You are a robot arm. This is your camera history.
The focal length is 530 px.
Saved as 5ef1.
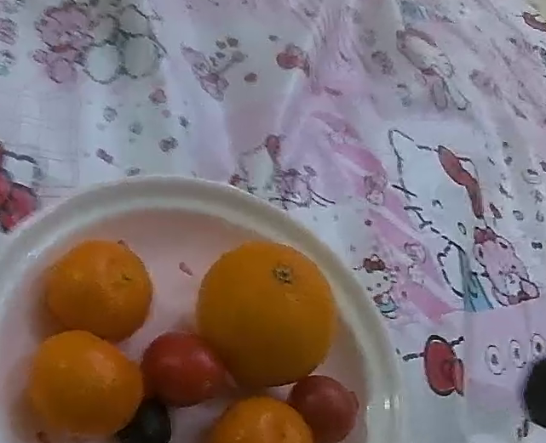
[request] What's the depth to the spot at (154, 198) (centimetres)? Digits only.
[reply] 24.7
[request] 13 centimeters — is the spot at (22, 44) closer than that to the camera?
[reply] No.
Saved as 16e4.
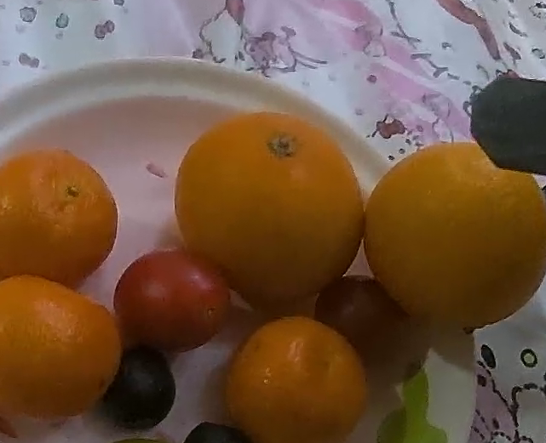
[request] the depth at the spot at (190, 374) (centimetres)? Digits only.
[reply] 15.9
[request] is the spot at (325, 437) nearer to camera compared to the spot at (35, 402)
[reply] No.
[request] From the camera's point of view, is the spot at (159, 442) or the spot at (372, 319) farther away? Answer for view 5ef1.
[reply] spot at (372, 319)
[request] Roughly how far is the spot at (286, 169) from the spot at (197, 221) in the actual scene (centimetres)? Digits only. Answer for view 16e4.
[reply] 3.1
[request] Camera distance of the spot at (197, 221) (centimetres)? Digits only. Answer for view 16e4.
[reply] 15.5
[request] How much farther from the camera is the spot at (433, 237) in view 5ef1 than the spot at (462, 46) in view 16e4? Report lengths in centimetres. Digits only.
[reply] 4.4
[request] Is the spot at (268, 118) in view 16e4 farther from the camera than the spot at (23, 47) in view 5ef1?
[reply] No.
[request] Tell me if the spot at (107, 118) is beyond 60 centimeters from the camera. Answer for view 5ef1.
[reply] No.
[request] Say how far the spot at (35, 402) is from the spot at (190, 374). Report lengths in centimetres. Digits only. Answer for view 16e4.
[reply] 5.5
